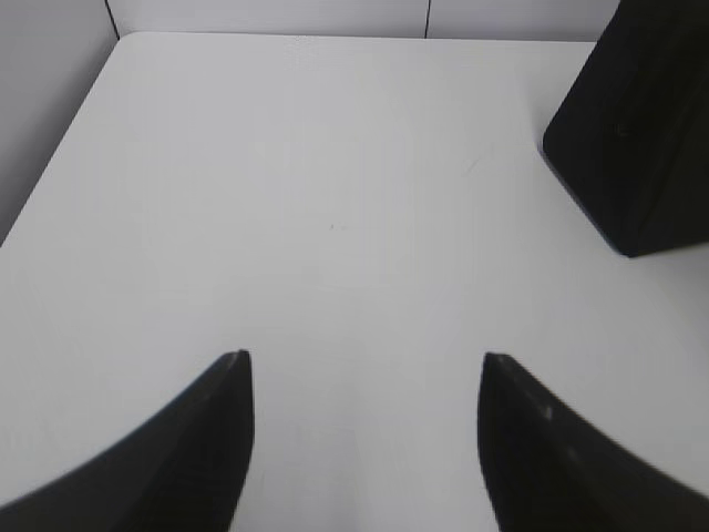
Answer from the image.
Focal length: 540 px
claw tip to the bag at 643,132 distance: 39.1 cm
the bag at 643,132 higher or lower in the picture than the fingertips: higher
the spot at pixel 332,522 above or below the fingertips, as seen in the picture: below
